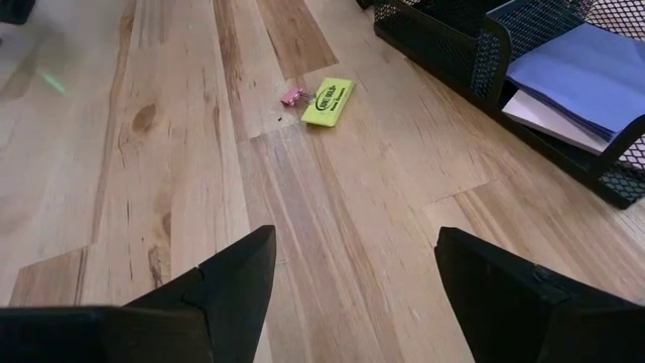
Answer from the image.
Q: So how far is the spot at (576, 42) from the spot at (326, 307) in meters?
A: 0.217 m.
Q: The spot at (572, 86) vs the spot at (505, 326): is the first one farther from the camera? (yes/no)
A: Yes.
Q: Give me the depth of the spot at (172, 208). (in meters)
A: 0.192 m.
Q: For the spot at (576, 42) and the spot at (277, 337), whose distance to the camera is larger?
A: The spot at (576, 42).
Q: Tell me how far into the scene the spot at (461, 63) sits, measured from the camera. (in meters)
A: 0.195 m.
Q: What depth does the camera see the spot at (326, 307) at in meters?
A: 0.147 m.
